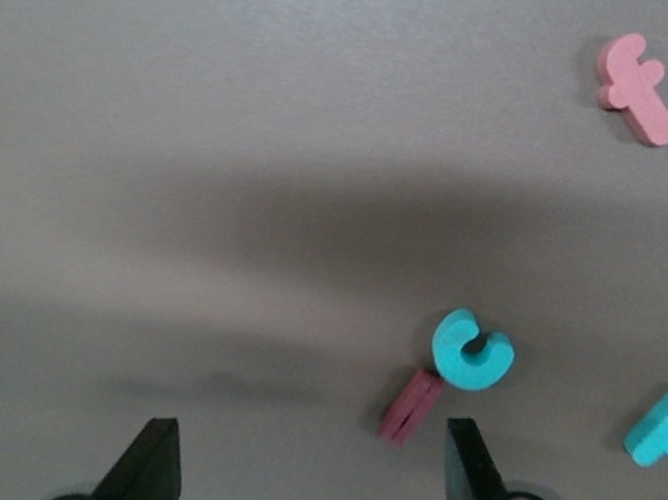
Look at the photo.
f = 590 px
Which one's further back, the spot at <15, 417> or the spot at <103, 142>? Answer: The spot at <15, 417>.
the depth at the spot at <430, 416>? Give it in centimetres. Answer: Roughly 20.0cm.
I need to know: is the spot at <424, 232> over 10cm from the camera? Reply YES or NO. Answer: YES.
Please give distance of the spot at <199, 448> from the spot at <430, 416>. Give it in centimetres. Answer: Roughly 8.1cm.
